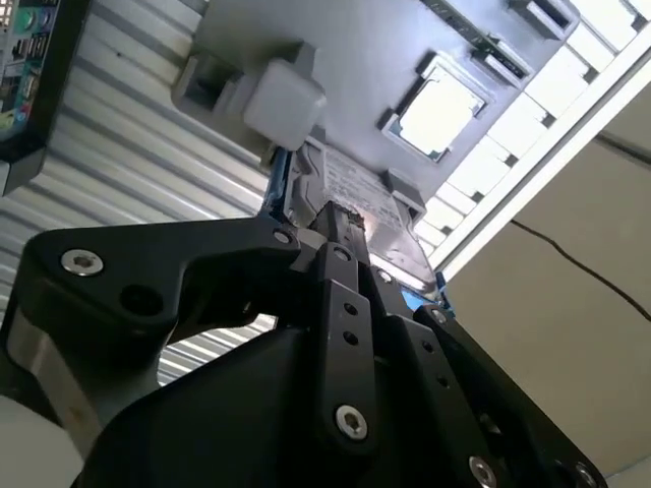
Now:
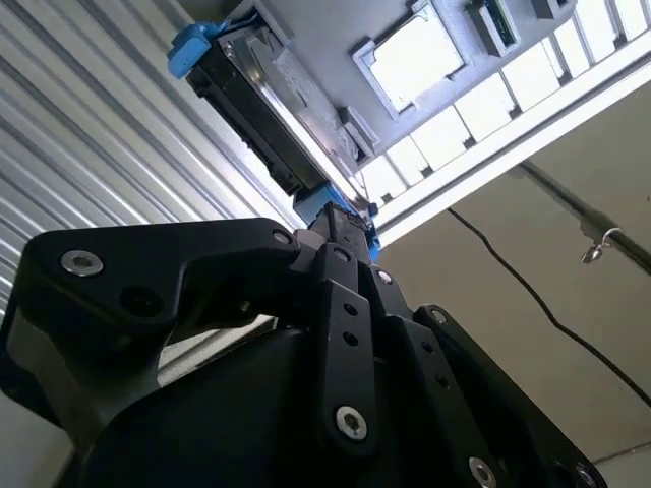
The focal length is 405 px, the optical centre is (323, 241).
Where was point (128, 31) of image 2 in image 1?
[190, 168]
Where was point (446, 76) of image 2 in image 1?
[472, 117]
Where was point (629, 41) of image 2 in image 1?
[647, 20]
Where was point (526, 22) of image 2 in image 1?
[535, 46]
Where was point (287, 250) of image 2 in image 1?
on the gripper
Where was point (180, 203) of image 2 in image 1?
hidden
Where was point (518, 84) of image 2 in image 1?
[545, 97]
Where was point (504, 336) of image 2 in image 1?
[609, 285]
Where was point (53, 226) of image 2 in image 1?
hidden
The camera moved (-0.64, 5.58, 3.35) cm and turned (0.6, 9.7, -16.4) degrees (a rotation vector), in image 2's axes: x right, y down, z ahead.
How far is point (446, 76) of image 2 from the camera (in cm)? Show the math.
In image 1: (472, 117)
Lens distortion: small
Corrected for the turn = (472, 117) rotated by (-0.6, -9.7, 16.4) degrees = (425, 163)
Disparity in y = 163 - 76 = 87 px
Pixels from centre = 163 - 241 = -78 px
Depth = (focal length * move down - pixels from centre * move ahead) / disparity = (405 * 5.58 - (-78) * 3.35) / 87 = (2259.9 - (-261.3)) / 87 = 2521.2 / 87 = 29.0 cm
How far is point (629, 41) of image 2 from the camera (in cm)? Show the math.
In image 1: (647, 20)
Lens distortion: small
Corrected for the turn = (647, 20) rotated by (-0.6, -9.7, 16.4) degrees = (587, 130)
Disparity in y = 130 - 41 = 89 px
Pixels from centre = 130 - 241 = -111 px
Depth = (focal length * move down - pixels from centre * move ahead) / disparity = (405 * 5.58 - (-111) * 3.35) / 89 = (2259.9 - (-371.85)) / 89 = 2631.75 / 89 = 29.6 cm
